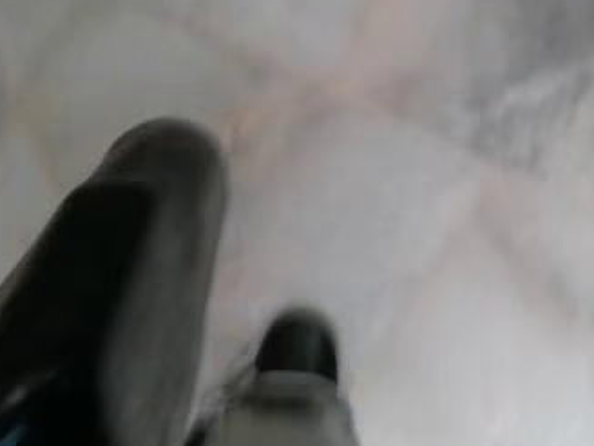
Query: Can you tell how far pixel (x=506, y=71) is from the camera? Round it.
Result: Approximately 65 centimetres.
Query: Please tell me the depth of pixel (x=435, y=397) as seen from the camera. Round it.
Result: Close to 65 centimetres.
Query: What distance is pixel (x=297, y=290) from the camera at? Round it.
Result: Pixel (x=297, y=290) sits about 66 centimetres away.
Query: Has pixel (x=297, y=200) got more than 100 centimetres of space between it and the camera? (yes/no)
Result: no
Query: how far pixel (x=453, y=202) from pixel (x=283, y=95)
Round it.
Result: Around 18 centimetres.
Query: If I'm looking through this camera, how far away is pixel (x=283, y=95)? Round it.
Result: Around 66 centimetres.
